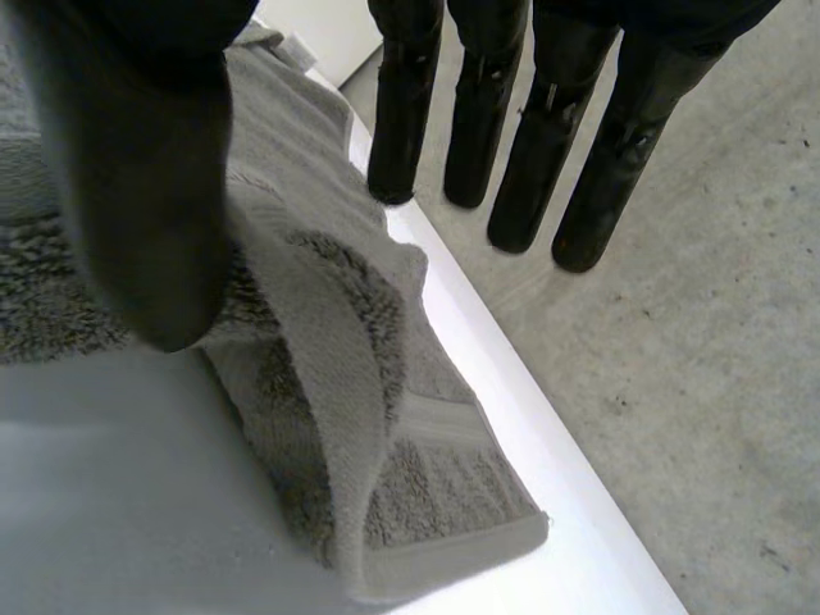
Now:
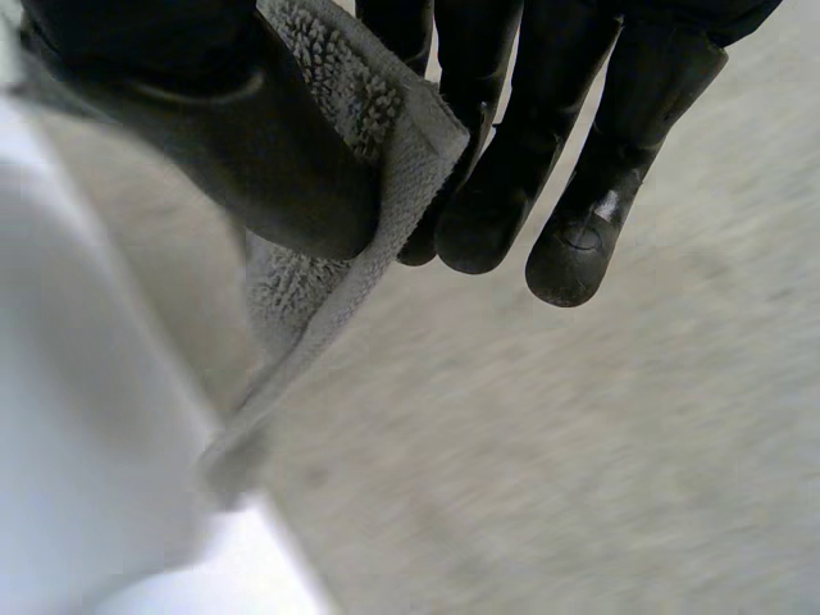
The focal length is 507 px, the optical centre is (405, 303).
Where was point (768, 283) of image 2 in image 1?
out of view
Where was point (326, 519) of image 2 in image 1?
[632, 445]
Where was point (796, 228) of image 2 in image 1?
out of view
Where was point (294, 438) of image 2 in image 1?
[598, 368]
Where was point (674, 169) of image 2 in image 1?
out of view
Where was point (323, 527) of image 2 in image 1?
[629, 452]
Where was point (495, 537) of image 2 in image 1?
out of view
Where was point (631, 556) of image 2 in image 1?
out of view
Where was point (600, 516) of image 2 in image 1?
out of view
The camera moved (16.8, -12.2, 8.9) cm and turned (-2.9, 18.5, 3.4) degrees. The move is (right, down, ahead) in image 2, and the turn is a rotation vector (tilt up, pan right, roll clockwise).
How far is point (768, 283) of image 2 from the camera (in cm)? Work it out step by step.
In image 1: out of view, so can't triangulate
Depth by eye ≈ 51.6 cm
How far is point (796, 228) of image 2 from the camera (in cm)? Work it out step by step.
In image 1: out of view, so can't triangulate
Depth by eye ≈ 51.8 cm
